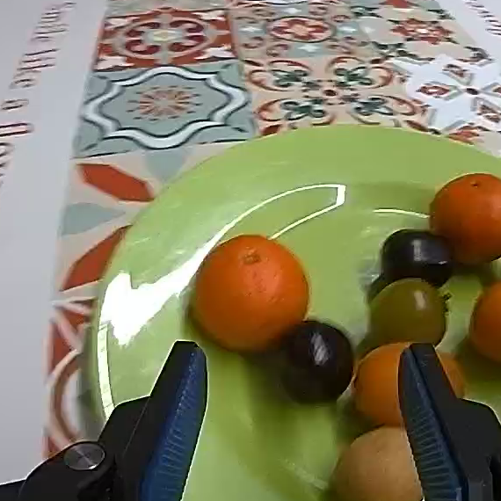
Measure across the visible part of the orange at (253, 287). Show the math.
Actual span ≈ 3.9 cm
Edges: (203, 330), (293, 255)
Span in the image = √((293 − 203)² + (330 − 255)²) = 117 px
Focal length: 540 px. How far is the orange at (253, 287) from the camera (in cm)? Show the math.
Depth = focal length × actual span / span in the image = 540 × 3.9 / 117 = 18.0 cm
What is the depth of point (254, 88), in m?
0.320
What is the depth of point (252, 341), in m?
0.172
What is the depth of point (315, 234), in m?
0.228
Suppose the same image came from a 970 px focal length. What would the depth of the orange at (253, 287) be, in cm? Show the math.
Depth = focal length × actual span / span in the image = 970 × 3.9 / 117 = 32.3 cm
